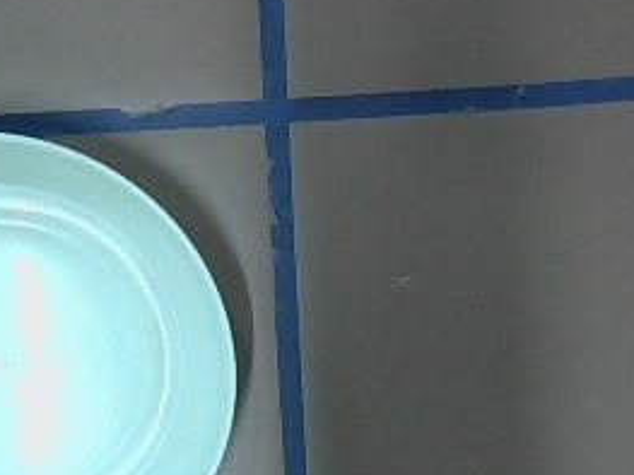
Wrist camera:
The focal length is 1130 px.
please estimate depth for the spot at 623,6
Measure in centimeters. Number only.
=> 46.1
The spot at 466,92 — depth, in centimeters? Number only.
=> 46.4
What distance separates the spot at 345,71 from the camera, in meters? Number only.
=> 0.460
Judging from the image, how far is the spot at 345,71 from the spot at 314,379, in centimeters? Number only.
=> 13.0
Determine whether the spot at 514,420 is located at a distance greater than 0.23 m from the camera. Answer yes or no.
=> yes
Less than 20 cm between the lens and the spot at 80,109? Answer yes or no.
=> no
